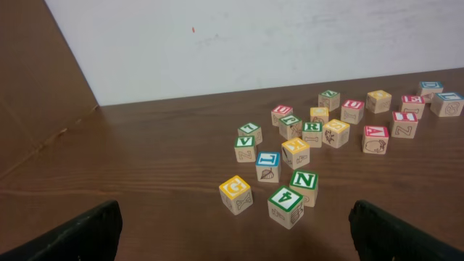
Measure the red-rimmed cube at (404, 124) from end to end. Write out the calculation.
Physical size ≈ 3.8 cm
Opposite edges: (403, 137), (405, 112)
Apparent size = sqrt((405 - 403)^2 + (137 - 112)^2) = 25 px
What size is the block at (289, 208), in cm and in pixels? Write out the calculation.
Physical size ≈ 4.2 cm
Opposite edges: (270, 196), (301, 216)
Apparent size = sqrt((301 - 270)^2 + (216 - 196)^2) = 37 px
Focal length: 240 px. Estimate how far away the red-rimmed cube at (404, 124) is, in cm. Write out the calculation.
Depth = focal length * physical size / apparent size = 240 * 3.8 / 25 = 36.5 cm
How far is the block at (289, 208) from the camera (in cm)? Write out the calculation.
Depth = focal length * physical size / apparent size = 240 * 4.2 / 37 = 27.2 cm
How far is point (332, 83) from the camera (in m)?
0.569
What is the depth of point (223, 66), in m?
0.595
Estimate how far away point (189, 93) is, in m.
0.648
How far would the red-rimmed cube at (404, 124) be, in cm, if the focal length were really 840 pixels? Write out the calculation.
Depth = focal length * physical size / apparent size = 840 * 3.8 / 25 = 127.7 cm
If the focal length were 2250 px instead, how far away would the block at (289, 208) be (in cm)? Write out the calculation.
Depth = focal length * physical size / apparent size = 2250 * 4.2 / 37 = 255.4 cm
